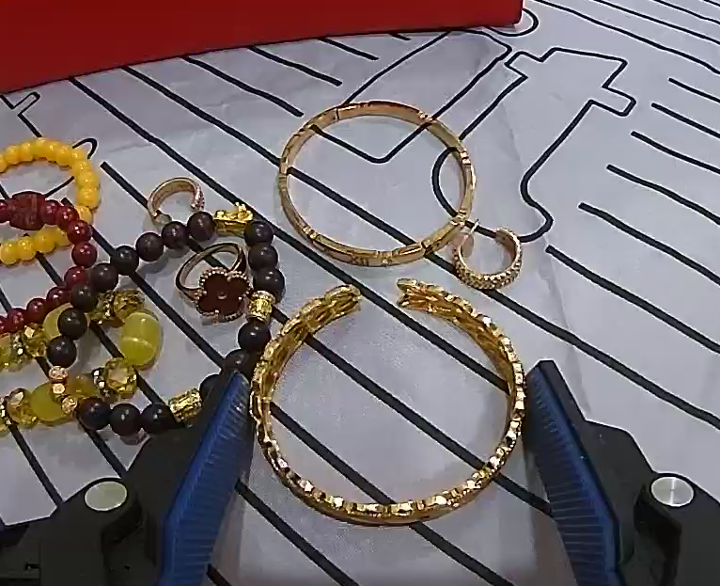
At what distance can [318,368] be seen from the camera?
13.6cm

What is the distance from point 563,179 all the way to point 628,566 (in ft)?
0.383

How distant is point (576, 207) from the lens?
0.150 meters

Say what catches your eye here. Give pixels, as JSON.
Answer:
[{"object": "yellow bead bracelet", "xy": [32, 152]}, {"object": "dark red bead bracelet", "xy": [9, 320]}, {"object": "ring", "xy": [221, 287]}, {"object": "gold open bangle", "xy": [385, 508]}]

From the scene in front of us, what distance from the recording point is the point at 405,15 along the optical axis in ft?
0.648

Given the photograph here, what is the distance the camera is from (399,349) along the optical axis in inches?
5.33

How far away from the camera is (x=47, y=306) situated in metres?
0.150

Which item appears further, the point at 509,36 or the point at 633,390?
the point at 509,36

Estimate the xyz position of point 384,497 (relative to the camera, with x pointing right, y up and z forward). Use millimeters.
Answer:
(5, -43, 117)

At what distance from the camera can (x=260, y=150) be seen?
17.7 cm

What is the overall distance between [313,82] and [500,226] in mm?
88

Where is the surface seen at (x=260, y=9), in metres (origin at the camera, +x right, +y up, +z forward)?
(-0.038, 0.105, 0.197)

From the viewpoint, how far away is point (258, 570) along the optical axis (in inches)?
4.36

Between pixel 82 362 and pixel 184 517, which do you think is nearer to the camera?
pixel 184 517

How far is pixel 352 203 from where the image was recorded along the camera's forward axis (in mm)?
161

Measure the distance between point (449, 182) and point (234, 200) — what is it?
0.206 ft

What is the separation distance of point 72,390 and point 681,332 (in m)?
0.150

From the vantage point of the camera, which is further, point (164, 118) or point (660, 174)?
point (164, 118)
